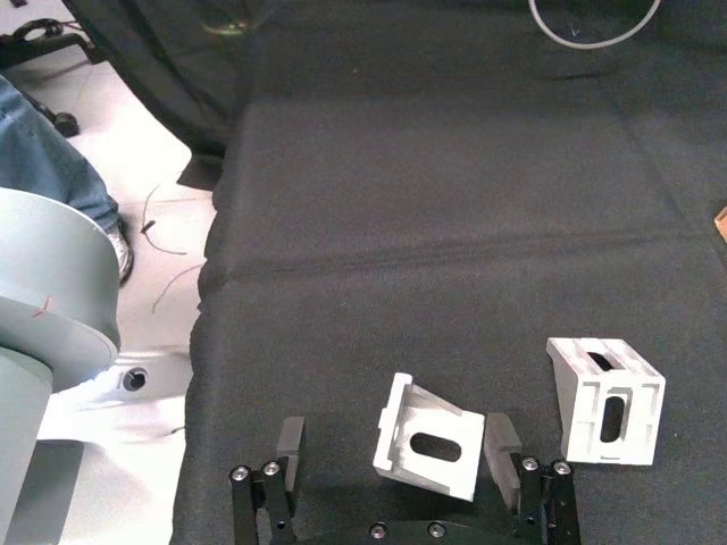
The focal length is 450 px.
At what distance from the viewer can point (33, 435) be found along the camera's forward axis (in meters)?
0.28

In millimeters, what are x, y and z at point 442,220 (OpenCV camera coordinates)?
(45, -30, 254)

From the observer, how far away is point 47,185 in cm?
88.6

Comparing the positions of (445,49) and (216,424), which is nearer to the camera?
(216,424)

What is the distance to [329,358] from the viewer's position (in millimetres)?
218

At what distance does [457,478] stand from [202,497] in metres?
0.11

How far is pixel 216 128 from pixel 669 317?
1.13 metres

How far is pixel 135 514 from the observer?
1.434 ft

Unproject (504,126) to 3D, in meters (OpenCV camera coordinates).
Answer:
(0.091, -0.095, 0.286)

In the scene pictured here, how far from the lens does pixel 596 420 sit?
17.9 centimetres

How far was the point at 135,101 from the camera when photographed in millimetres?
1382

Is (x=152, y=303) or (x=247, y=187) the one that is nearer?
(x=247, y=187)

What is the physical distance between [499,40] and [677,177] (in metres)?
0.16

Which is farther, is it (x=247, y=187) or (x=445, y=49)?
(x=445, y=49)

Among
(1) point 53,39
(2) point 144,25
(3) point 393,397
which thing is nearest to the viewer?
(3) point 393,397

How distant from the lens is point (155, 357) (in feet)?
2.32

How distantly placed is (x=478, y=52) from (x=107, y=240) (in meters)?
0.29

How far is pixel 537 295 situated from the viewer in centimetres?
22.7

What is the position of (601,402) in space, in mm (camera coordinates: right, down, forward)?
(95, 51, 177)

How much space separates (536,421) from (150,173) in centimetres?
127.2

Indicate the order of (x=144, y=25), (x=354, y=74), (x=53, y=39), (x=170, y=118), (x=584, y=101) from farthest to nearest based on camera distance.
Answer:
1. (x=53, y=39)
2. (x=170, y=118)
3. (x=144, y=25)
4. (x=354, y=74)
5. (x=584, y=101)

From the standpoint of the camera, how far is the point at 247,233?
10.19 inches

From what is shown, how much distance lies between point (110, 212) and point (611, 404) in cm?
109.8
